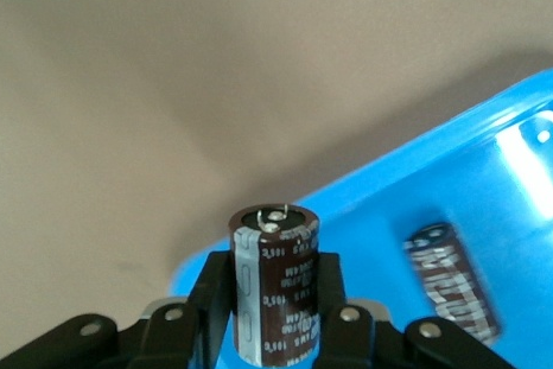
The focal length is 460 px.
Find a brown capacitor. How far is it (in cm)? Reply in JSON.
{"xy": [274, 288], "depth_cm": 14.2}
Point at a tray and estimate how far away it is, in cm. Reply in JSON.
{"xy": [535, 306], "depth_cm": 25.5}
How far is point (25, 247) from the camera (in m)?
0.303
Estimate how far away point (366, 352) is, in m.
0.099
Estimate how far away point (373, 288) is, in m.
0.268
